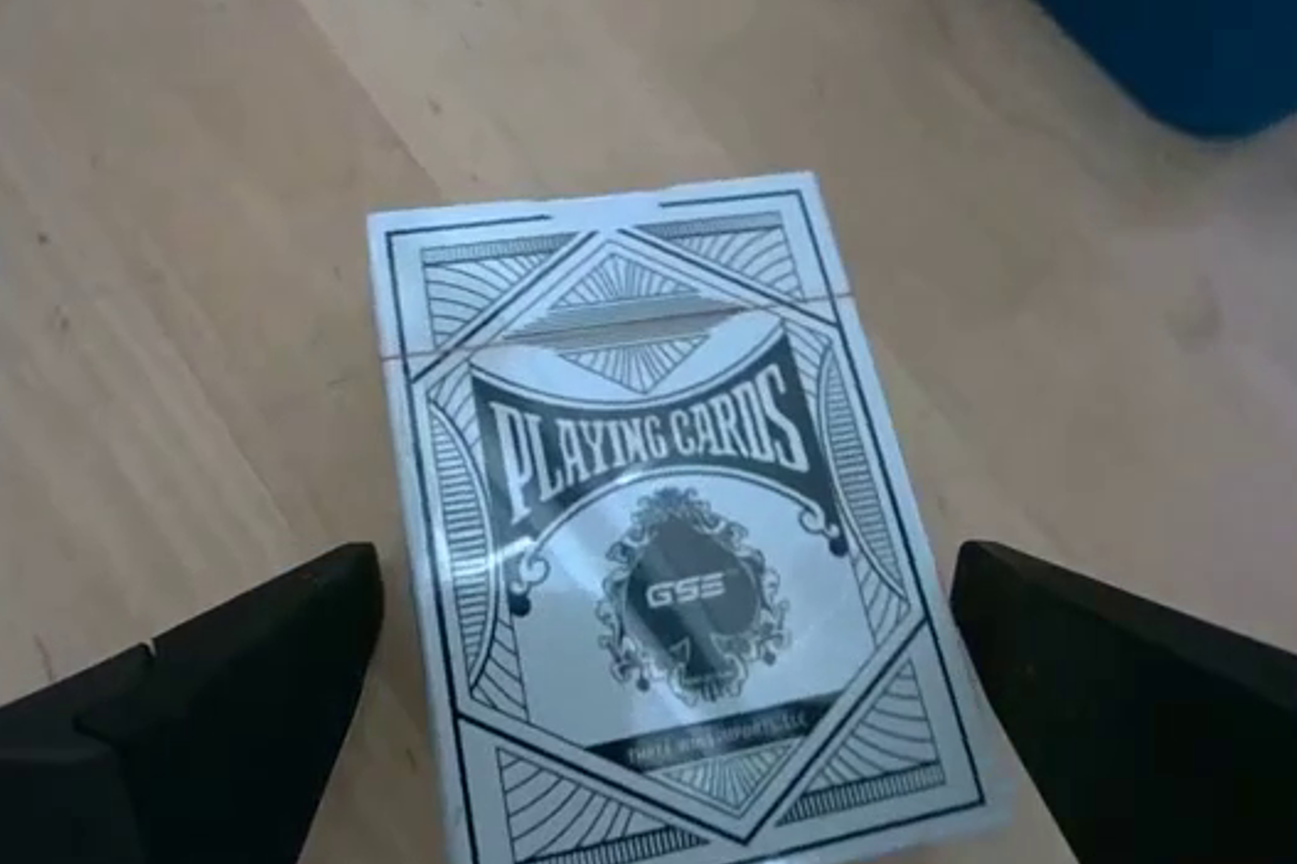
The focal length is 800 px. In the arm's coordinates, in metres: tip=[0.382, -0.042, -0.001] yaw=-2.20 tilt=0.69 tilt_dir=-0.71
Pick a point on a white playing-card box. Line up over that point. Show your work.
White playing-card box: pixel (655, 505)
Going straight down, the gripper lands at: (664, 570)
Error right in the picture ≈ -0.004 m
Error up in the picture ≈ 0.005 m
Picture right, in the arm's axes = (cos(yaw), sin(yaw)) = (cos(-2.20), sin(-2.20)) = (-0.589, -0.808)
Picture up, in the arm's axes = (-sin(yaw), cos(yaw)) = (0.808, -0.589)
Move = error right × picture right + error up × picture up = -0.004 × (-0.589, -0.808) + 0.005 × (0.808, -0.589) = (0.006, 0.000) m
New position = tip + move = (0.382, -0.042) + (0.006, 0.000) = (0.388, -0.042) m
Distance to move = √(0.006² + 0.000²) = 0.006 m
Lined up before the move (within 0.02 m)? 0.006 < 0.02, so yes
